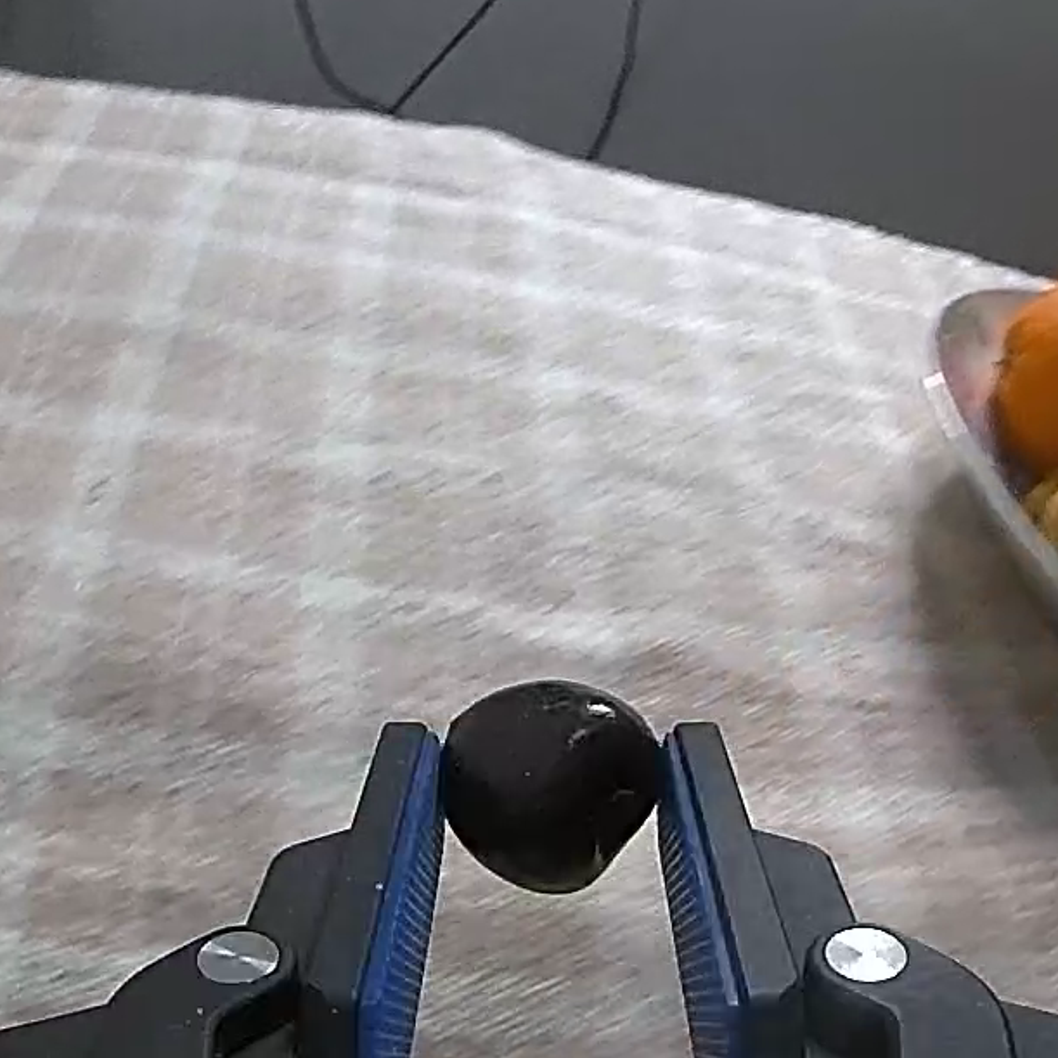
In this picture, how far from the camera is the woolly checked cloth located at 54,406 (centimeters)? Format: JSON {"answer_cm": 20.8}
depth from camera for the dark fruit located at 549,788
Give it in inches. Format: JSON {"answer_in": 4.4}
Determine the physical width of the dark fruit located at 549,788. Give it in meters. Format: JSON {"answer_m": 0.024}
